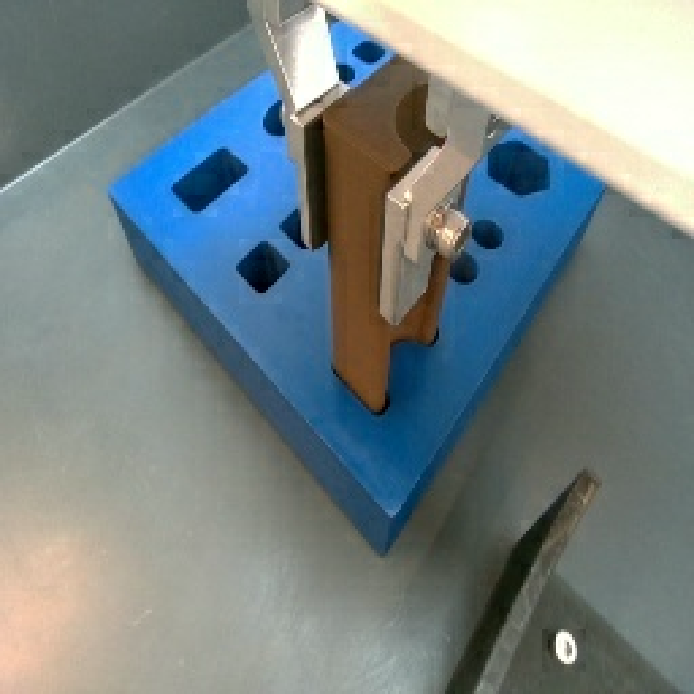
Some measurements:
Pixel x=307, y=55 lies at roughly 5 in from the camera.
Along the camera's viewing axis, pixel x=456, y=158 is 4 in out.
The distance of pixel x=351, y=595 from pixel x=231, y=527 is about 3 in.
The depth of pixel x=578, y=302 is 11 in.
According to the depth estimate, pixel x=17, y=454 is 9 in from the camera.
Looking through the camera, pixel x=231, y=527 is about 9 in away.
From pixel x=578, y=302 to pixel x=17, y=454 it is 14 in.
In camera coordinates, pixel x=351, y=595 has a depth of 8 in.
